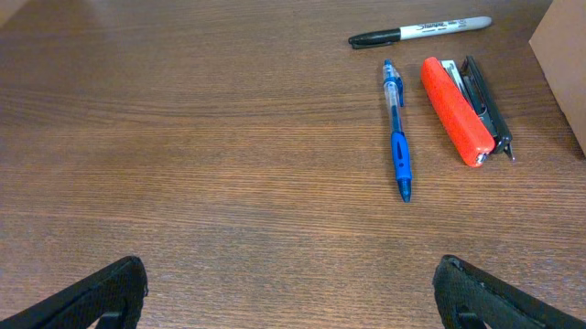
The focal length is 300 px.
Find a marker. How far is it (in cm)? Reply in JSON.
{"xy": [381, 37], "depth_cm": 29.5}
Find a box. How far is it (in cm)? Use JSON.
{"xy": [558, 39], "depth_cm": 23.2}
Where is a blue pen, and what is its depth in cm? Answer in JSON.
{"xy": [394, 82], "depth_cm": 25.9}
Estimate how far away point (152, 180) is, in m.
0.254
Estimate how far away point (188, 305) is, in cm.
19.5
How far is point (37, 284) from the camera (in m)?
0.218
